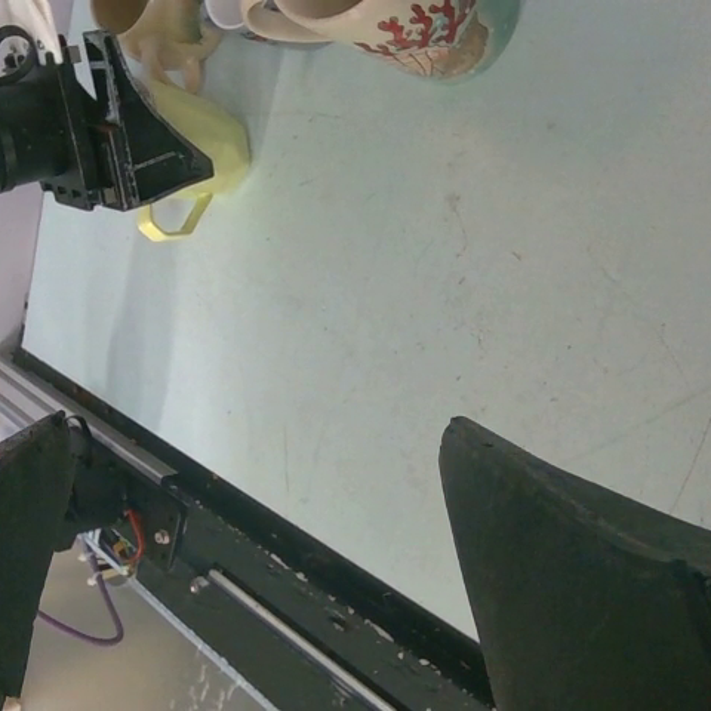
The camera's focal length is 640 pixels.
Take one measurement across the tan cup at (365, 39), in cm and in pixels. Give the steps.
Real size ≈ 14.2 cm
Opposite edges: (271, 39), (507, 39)
Size in the image = 507 - 271 = 236 px
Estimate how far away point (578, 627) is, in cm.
8.6
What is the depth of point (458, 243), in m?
0.41
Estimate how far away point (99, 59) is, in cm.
35.2
